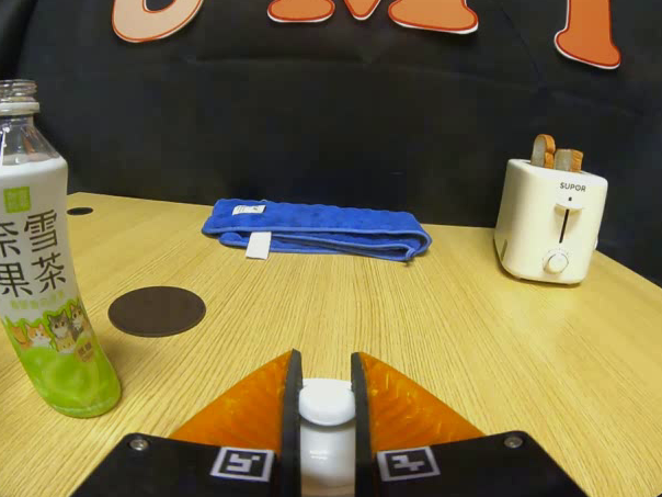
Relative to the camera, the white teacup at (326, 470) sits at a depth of 87 millimetres.
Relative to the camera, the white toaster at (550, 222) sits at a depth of 384 millimetres.
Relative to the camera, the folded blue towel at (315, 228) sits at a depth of 522 millimetres.
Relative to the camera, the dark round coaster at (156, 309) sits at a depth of 304 millimetres.
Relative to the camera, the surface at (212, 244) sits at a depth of 501 millimetres.
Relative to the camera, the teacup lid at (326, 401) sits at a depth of 117 millimetres.
